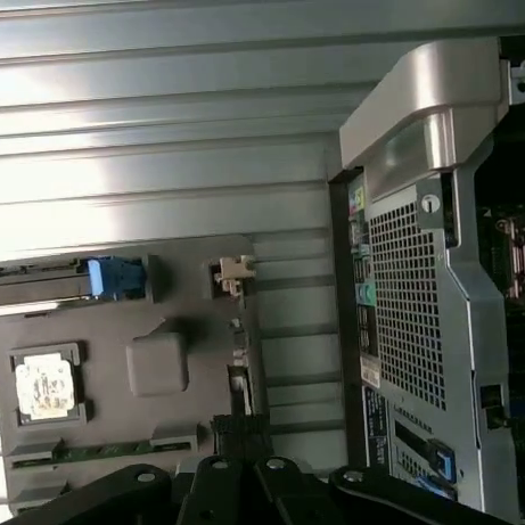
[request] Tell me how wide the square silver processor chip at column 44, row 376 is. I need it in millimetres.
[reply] Roughly 44mm
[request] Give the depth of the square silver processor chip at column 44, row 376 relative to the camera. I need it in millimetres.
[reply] Roughly 344mm
